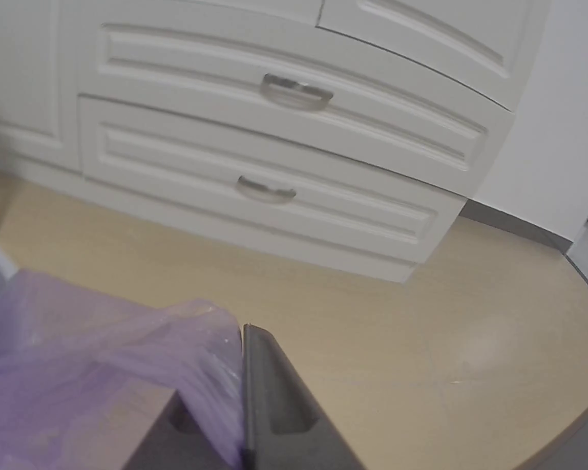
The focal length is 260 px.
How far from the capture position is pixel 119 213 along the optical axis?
20.14 inches

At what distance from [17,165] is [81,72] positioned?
35.5 cm

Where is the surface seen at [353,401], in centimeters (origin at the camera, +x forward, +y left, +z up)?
(39.5, -10.0, -26.0)

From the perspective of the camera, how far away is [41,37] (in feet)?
0.846

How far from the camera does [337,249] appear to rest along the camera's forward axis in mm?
582

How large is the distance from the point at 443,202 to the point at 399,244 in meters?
0.125

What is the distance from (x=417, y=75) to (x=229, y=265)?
47.7 centimetres

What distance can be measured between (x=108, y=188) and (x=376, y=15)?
0.600 m

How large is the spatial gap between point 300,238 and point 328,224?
0.068 meters

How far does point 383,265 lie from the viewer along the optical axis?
61.5cm

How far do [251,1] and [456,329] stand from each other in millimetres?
778

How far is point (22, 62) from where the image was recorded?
27.8cm

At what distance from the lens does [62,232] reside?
412 mm

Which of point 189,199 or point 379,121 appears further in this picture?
point 189,199

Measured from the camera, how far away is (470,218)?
1326 millimetres

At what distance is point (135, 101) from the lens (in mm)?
363

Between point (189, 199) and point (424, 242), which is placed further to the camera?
point (424, 242)

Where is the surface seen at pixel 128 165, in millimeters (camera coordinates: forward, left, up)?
(439, 321, 131)

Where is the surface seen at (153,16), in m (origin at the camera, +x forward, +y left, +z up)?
(0.280, 0.201, 0.331)

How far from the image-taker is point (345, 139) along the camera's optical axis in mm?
421

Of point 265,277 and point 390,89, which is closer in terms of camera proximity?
point 390,89
